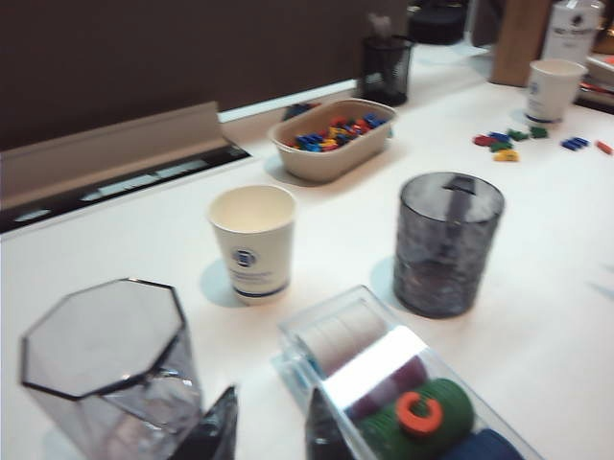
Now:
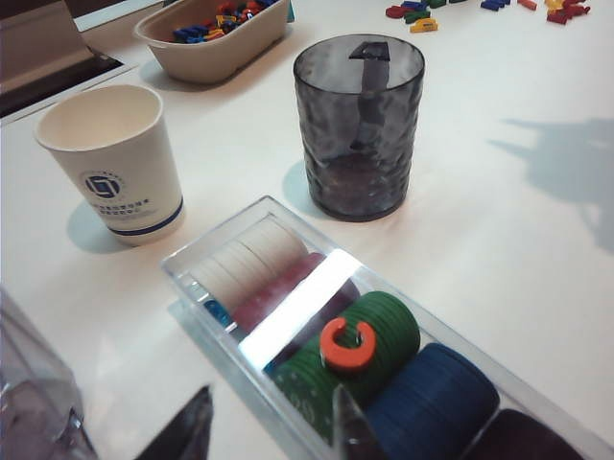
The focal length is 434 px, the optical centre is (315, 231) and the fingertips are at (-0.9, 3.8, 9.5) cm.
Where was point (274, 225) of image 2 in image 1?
[366, 310]
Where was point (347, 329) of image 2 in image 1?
[419, 403]
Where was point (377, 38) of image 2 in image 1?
[466, 176]
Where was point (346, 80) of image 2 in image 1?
[437, 203]
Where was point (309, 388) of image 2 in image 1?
[384, 442]
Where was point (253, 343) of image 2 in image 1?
[342, 398]
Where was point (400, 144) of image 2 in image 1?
[476, 262]
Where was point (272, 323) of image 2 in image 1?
[358, 385]
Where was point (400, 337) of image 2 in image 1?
[459, 418]
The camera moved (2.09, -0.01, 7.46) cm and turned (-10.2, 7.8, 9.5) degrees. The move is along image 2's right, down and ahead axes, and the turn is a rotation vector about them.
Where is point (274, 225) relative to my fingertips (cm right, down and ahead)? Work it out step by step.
Match in image 1: (366, 310)
Lens distortion: small
Corrected for the turn = (366, 310) rotated by (10.2, -7.8, -9.5) degrees = (312, 227)
Parallax in x = 312 - 274 = 38 px
Pixels from centre = 312 - 315 = -3 px
Depth = (focal length * move right - pixels from centre * move ahead) / parallax = (434 * 2.09 - (-3) * 7.46) / 38 = (907.06 - (-22.38)) / 38 = 929.44 / 38 = 24.5 cm
Right of the camera = (x - centre x) * depth / focal length = (274 - 315) * 24.5 / 434 = -2.3 cm
Down from the camera = (y - centre y) * depth / focal length = (225 - 231) * 24.5 / 434 = -0.3 cm
Offset = (right, down, depth) - fingertips = (-2.3, -0.3, 24.5) - (-0.9, 3.8, 9.5) = (-1.4, -4.1, 15.0) cm
Between the fingers? no
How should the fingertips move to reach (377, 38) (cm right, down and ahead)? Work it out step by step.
Match in image 1: (466, 176)
Lens distortion: small
Corrected for the turn = (466, 176) rotated by (10.2, -7.8, -9.5) degrees = (390, 79)
Parallax in y = 79 - 38 = 41 px
Pixels from centre = 79 - 231 = -152 px
Depth = (focal length * move down - pixels from centre * move ahead) / parallax = (434 * (-0.01) - (-152) * 7.46) / 41 = (-4.34 - (-1133.92)) / 41 = 1129.58 / 41 = 27.6 cm
Right of the camera = (x - centre x) * depth / focal length = (377 - 315) * 27.6 / 434 = 3.9 cm
Down from the camera = (y - centre y) * depth / focal length = (38 - 231) * 27.6 / 434 = -12.3 cm
Offset = (right, down, depth) - fingertips = (3.9, -12.3, 27.6) - (-0.9, 3.8, 9.5) = (4.8, -16.1, 18.1) cm
Between the fingers? no
